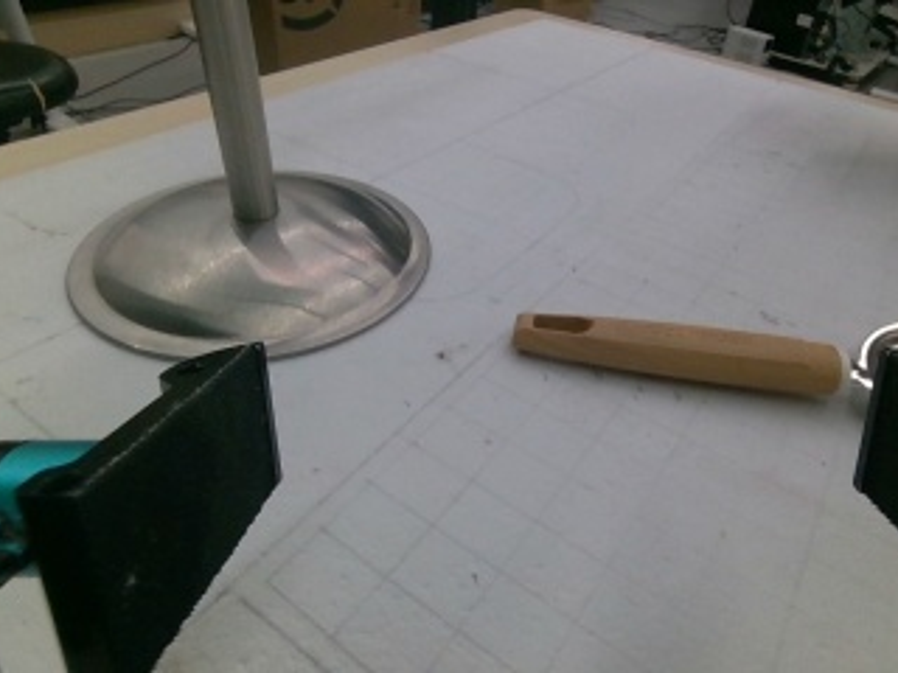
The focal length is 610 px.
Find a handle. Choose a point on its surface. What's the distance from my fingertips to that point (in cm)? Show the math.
Where the fingertips would meet: pixel (557, 377), depth ≈ 11.4 cm
Handle: pixel (750, 360), depth ≈ 22.1 cm
Ahead = object depth - fingertip depth = 22.1 - 11.4 = 10.7 cm
Right of the fingertips ≈ 7.9 cm
Down from the fingertips ≈ 0.1 cm
Distance = √(ahead² + right² + down²) = √(10.7² + 7.9² + 0.1²) = 13.3 cm
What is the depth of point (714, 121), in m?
0.458
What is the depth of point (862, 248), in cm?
32.9
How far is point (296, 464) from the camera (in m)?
0.186
